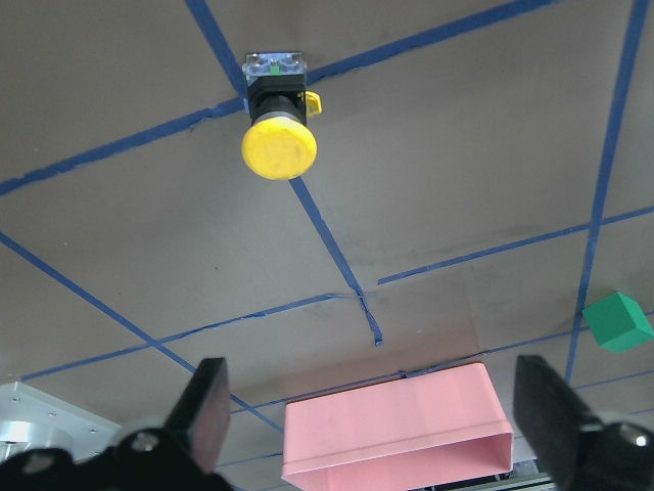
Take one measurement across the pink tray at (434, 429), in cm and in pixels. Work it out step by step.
Real span ≈ 29.7 cm
Edges: (284, 458), (504, 414)
Apparent span = sqrt((504 - 284)^2 + (458 - 414)^2) = 224 px
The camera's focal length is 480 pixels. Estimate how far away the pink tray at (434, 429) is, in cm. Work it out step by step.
Depth = focal length * real span / apparent span = 480 * 29.7 / 224 = 63.6 cm
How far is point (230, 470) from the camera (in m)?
1.008
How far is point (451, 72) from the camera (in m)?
0.300
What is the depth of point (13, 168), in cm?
33.2
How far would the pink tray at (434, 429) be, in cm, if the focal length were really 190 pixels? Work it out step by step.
Depth = focal length * real span / apparent span = 190 * 29.7 / 224 = 25.2 cm
